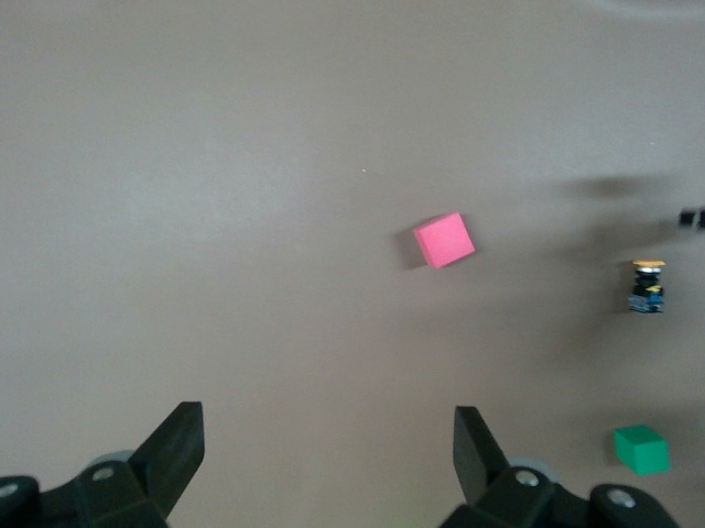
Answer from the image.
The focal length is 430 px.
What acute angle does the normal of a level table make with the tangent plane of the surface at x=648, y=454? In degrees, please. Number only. 88
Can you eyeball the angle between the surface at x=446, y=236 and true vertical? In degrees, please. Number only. 89
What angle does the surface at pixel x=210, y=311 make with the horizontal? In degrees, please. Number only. 0
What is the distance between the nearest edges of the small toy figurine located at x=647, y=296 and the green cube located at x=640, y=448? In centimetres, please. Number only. 18.8
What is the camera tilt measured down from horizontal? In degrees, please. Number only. 84
